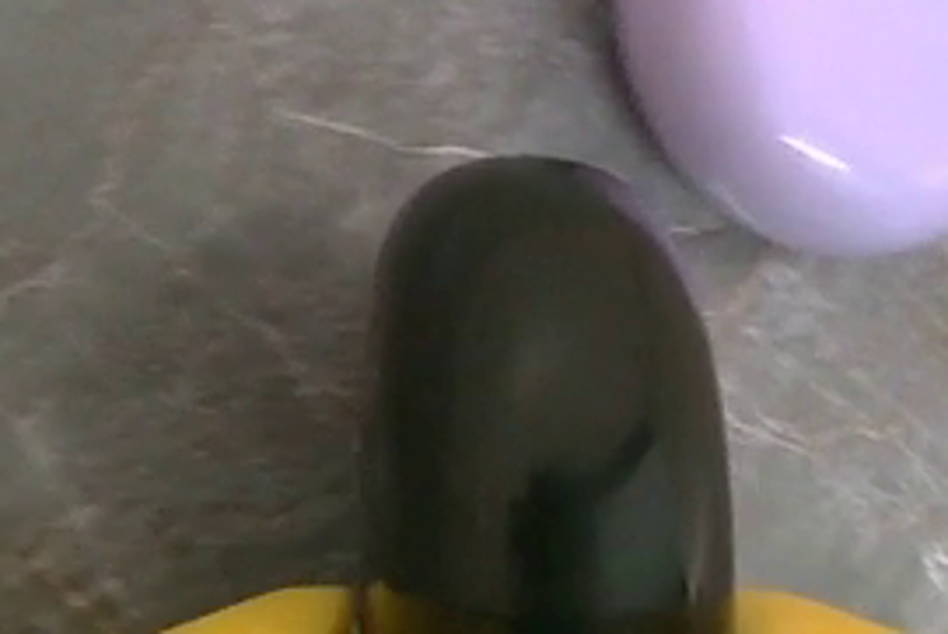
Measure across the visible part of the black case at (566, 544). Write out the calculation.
Real span ≈ 2.0 cm
Edges: (365, 544), (732, 544)
Span in pixels = 732 − 365 = 367 px
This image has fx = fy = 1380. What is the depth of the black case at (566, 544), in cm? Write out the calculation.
Depth = focal length × real span ÷ span in pixels = 1380 × 2.0 ÷ 367 = 7.5 cm
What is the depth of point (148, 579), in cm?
10.8
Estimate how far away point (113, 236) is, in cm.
10.9
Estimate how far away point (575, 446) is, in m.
0.073
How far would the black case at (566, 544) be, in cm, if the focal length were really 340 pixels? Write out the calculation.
Depth = focal length × real span ÷ span in pixels = 340 × 2.0 ÷ 367 = 1.9 cm
